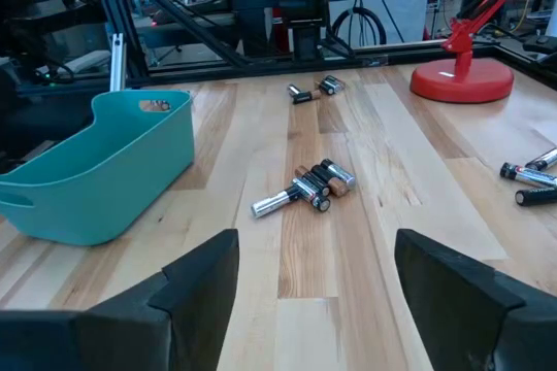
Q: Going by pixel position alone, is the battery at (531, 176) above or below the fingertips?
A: above
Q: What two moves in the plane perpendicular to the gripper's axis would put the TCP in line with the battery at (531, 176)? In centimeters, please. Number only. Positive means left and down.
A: (-22.3, 4.3)
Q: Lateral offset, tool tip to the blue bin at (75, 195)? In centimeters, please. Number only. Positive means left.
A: 17.6
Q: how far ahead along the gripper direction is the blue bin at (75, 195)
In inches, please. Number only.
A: 5.8
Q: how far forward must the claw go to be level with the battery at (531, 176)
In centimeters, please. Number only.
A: 20.3
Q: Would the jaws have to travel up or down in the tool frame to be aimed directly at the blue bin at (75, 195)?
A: down
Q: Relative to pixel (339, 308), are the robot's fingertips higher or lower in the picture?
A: higher
